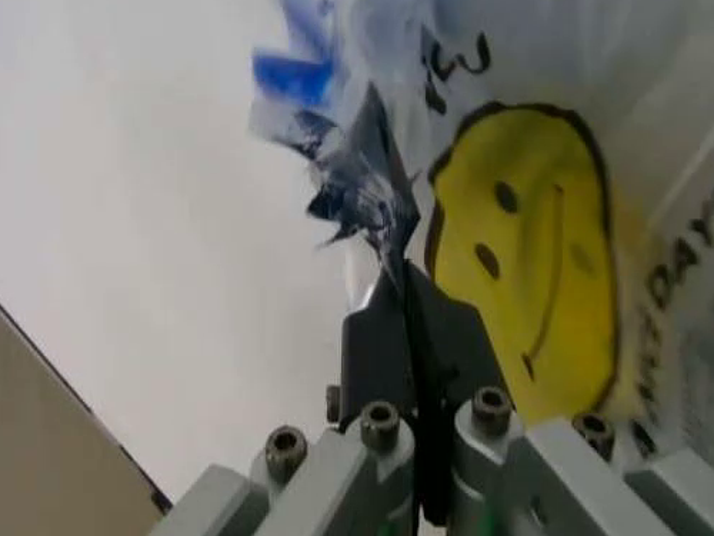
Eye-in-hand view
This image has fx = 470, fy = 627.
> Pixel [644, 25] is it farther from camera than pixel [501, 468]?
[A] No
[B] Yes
B
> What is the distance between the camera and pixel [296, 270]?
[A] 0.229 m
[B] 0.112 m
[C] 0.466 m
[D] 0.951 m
C
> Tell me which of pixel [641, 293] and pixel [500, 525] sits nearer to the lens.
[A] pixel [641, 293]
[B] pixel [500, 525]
B
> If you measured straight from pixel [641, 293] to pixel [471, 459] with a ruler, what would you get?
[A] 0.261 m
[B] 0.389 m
A
